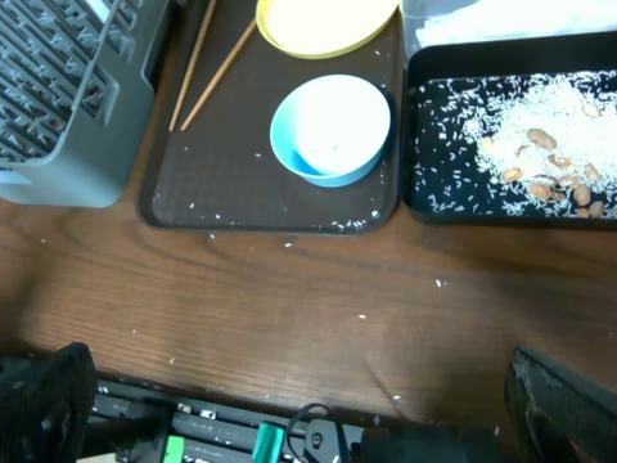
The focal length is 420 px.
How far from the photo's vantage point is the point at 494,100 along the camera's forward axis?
16.74 inches

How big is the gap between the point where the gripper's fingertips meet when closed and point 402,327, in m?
0.296

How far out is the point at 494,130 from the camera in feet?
1.357

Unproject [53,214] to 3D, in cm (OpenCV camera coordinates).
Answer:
(-33.3, -2.3, 53.0)

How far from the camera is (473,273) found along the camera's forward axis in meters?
0.374

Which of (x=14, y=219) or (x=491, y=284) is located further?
(x=14, y=219)

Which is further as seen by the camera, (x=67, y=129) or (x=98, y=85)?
(x=98, y=85)

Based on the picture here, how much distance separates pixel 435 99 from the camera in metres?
0.444

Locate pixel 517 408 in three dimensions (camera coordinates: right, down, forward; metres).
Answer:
(0.046, 0.039, 0.092)

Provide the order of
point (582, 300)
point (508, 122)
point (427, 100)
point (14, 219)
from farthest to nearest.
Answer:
point (14, 219) > point (427, 100) > point (508, 122) > point (582, 300)

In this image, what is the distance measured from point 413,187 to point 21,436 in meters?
0.386

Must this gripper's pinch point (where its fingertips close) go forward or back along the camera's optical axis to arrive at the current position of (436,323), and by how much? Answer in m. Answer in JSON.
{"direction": "forward", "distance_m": 0.272}

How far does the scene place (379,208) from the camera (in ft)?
1.363

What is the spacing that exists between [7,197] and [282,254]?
386mm

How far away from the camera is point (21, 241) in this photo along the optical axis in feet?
1.732

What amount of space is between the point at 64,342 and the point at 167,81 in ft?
1.156

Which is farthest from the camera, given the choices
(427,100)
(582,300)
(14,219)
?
(14,219)

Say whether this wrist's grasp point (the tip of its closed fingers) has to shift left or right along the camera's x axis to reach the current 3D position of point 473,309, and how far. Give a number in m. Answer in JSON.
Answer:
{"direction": "right", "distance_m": 0.146}

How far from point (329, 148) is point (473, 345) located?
23.9 cm

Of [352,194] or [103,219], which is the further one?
[103,219]

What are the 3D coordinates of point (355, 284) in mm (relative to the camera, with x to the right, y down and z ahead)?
(44, 50, 397)

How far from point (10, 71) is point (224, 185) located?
1.407ft

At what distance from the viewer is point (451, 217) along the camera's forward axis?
1.238 feet

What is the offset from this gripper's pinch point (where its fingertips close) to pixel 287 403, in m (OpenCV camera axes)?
(-0.016, 0.120, 0.280)

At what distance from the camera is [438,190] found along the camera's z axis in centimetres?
40.7

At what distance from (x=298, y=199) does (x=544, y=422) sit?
0.370 meters

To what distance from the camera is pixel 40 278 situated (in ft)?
1.632
